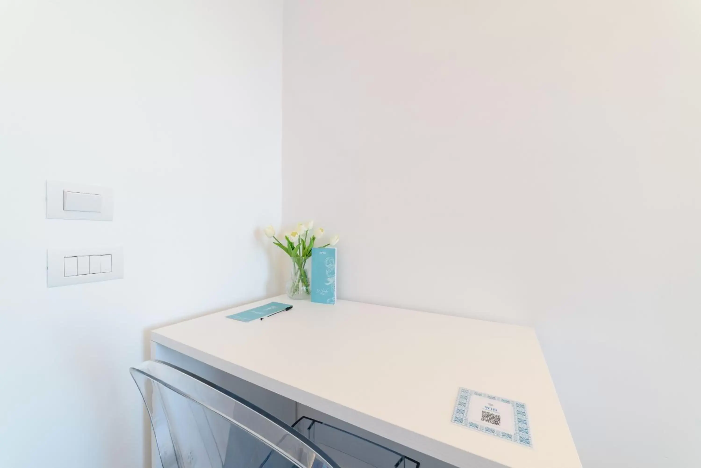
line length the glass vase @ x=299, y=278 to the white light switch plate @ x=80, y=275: 0.57 m
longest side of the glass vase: 0.14 m
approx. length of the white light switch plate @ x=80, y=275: 0.16 m
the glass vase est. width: 0.07 m
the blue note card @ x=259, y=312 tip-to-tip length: 0.18 m
